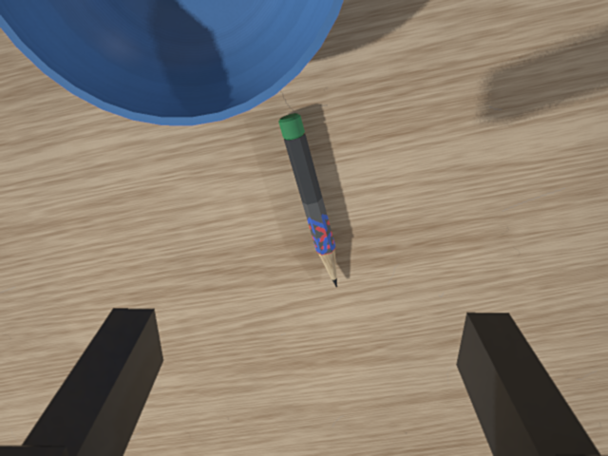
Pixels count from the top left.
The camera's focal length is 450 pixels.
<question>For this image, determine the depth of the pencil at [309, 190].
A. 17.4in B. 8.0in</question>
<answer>B</answer>
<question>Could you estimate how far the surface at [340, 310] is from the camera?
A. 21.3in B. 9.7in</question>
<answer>B</answer>
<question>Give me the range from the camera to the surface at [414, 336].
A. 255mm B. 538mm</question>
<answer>A</answer>
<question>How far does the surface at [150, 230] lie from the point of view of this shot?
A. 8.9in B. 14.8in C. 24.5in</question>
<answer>A</answer>
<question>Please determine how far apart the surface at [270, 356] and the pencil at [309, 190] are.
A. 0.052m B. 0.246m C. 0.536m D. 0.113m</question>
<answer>D</answer>
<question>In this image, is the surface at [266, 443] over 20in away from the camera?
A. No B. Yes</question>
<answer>A</answer>
